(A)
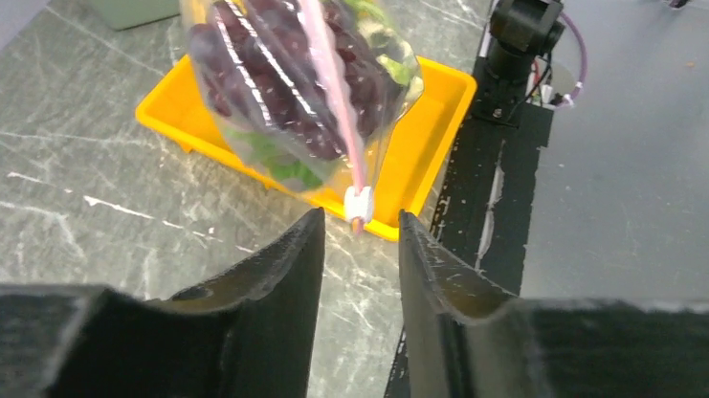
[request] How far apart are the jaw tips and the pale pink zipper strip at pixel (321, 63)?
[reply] Roughly 6.1 centimetres.
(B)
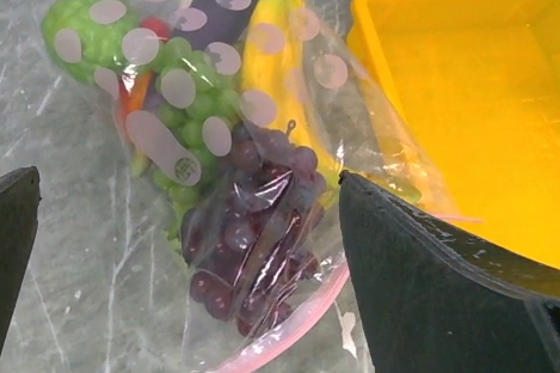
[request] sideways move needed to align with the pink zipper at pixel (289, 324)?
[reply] Probably 5.7 centimetres to the right.
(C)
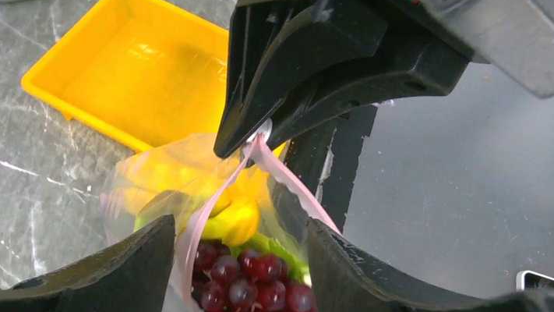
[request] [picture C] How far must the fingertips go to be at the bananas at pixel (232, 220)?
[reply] Approximately 10.9 centimetres.
